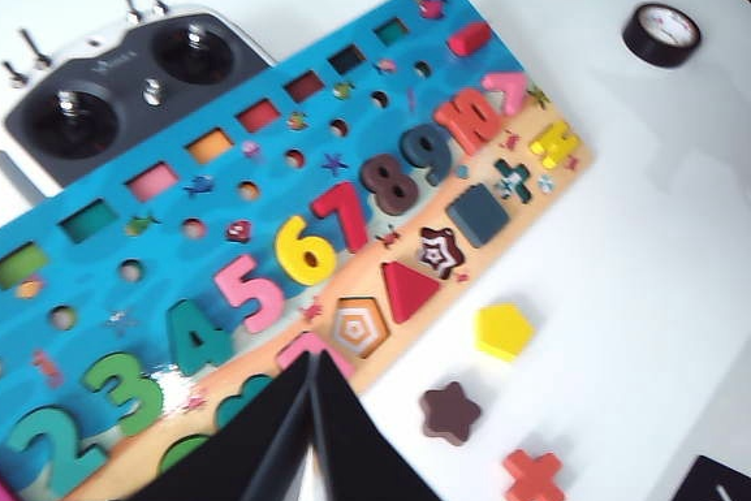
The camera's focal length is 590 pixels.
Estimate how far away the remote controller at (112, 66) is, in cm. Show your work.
True size ~ 15.3 cm
Edges: (2, 133), (210, 9)
Apparent size = sqrt((210 - 2)**2 + (133 - 9)**2) = 242 px
Depth = focal length * true size / apparent size = 590 * 15.3 / 242 = 37.3 cm
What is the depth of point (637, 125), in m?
0.464
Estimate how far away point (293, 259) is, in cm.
32.2
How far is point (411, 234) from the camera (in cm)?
36.2
